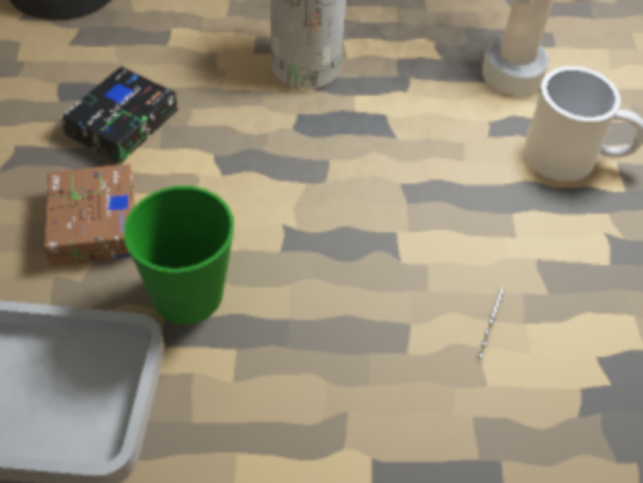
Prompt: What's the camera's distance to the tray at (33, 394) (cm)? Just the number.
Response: 68.9

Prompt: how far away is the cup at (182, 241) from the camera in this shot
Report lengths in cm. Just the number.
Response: 74.1

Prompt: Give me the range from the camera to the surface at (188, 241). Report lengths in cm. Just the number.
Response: 74.2

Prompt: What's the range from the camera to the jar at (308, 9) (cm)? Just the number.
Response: 81.7

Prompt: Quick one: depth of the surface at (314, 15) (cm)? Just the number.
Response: 82.3

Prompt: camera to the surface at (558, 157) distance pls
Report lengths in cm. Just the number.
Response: 82.2

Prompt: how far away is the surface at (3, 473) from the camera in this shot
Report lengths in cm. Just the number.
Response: 64.4

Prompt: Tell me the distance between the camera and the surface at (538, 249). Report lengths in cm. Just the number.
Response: 79.4

